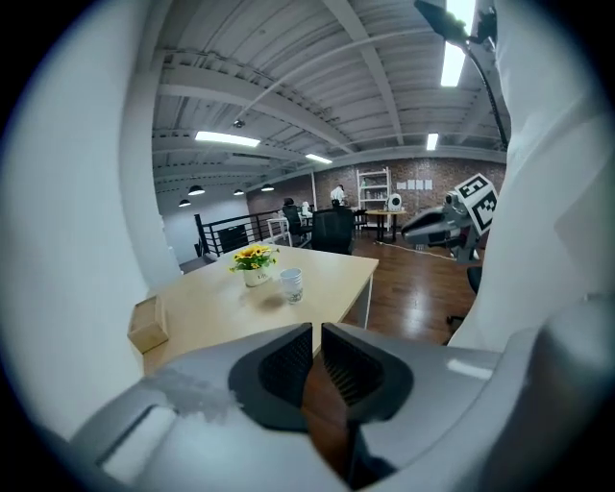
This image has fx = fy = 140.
Guess how far the sunflowers at [253, 261] is from the lens. Reply in plain English.
=> Looks like 58 centimeters.
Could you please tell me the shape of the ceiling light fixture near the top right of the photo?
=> It is a long, narrow rectangle.
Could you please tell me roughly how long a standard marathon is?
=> About 42 kilometres
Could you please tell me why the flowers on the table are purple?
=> The flowers on the table are actually yellow, not purple.
Based on this photo, what's the distance between the spot at [291, 284] and the spot at [409, 209]? Reply in plain English.
=> About 461 centimeters apart.
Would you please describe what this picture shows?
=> A gripper's dark jaws are in front of a light wooden table with a pot of yellow flowers, a clear glass and a small box, in a room with dark chairs, a brick wall and a white beamed ceiling.
